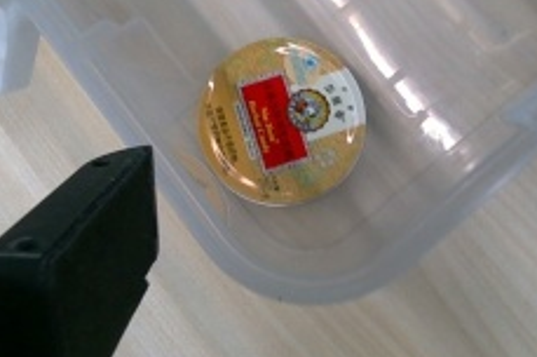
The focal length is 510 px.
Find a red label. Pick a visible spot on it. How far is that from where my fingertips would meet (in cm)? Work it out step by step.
Where the fingertips would meet: pixel (344, 165), depth ≈ 11.2 cm
Red label: pixel (282, 123), depth ≈ 20.9 cm
Forward = object depth - fingertip depth = 20.9 - 11.2 = 9.7 cm
Right of the fingertips ≈ -1.8 cm
Down from the fingertips ≈ -1.2 cm
Straight-line distance = √(forward² + right² + down²) = √(9.7² + (-1.8)² + (-1.2)²) = 9.9 cm
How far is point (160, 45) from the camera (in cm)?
24.1
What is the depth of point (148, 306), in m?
0.222
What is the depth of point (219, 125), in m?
0.210
